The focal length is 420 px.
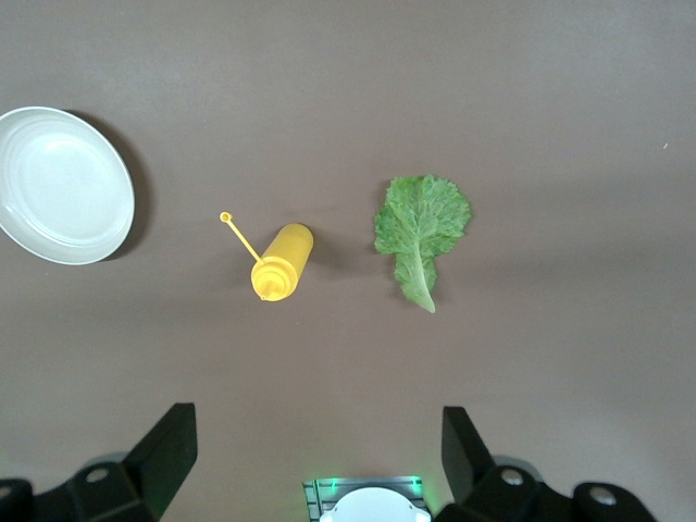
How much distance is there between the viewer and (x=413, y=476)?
684 mm

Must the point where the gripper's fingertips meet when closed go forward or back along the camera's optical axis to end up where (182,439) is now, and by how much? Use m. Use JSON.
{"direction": "back", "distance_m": 0.026}

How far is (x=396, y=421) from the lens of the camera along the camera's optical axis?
0.648 meters

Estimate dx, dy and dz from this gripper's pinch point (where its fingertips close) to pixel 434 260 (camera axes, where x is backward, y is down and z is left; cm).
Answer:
(-39.5, -6.3, -12.2)

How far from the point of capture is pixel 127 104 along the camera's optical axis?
0.510 metres

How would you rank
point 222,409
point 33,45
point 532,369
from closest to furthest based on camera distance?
point 33,45 → point 532,369 → point 222,409

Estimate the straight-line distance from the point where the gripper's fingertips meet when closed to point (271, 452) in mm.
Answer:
587

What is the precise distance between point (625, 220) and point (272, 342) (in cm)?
49.9

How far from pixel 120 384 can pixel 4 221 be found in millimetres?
281

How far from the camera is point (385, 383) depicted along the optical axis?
0.626 metres

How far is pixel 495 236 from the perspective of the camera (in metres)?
0.544

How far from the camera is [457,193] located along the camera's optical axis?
52.2cm

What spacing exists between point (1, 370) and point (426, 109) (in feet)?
2.432

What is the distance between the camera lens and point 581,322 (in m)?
0.578

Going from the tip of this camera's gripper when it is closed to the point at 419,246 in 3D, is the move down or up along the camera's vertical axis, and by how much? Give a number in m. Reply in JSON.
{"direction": "up", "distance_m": 0.080}

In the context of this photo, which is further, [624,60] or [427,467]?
[427,467]

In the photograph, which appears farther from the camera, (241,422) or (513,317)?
(241,422)

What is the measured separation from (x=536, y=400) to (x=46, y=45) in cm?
79.7

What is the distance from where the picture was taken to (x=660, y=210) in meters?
0.522

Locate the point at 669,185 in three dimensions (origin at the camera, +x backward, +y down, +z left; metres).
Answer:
(-0.512, -0.095, -0.391)

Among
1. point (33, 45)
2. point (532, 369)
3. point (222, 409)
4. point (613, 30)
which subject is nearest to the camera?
point (613, 30)

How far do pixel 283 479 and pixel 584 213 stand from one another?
61.2 centimetres

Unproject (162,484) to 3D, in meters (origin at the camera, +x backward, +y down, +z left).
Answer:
(-0.123, 0.065, 0.055)

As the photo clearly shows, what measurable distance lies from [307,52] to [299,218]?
0.196 m

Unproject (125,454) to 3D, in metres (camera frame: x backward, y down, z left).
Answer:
(-0.695, 0.319, 0.375)

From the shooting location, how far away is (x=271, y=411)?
654mm

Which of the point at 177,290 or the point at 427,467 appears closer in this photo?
the point at 177,290
